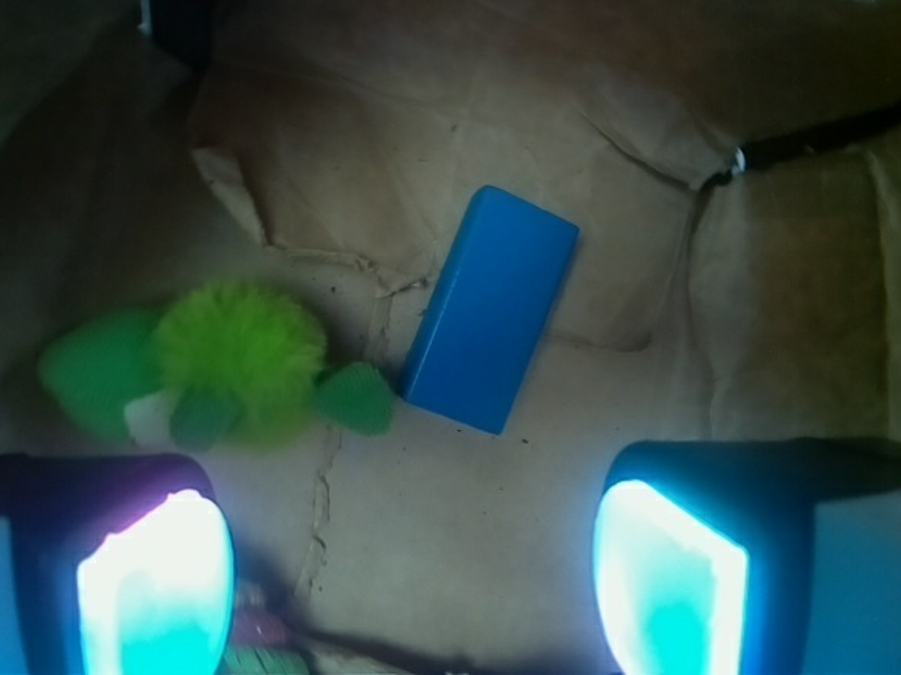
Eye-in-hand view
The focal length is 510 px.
**Longest visible extent of the blue block near column 490, row 309, in centimetres? Answer in JSON.**
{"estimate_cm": 6.1}

**The blue block near column 490, row 309: how wide, in centimetres? Answer in JSON.**
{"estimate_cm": 3.1}

**What's nearer the camera in this picture, the brown paper near column 544, row 84 or the fuzzy green toy near column 240, row 363? Answer in JSON.**
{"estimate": "fuzzy green toy"}

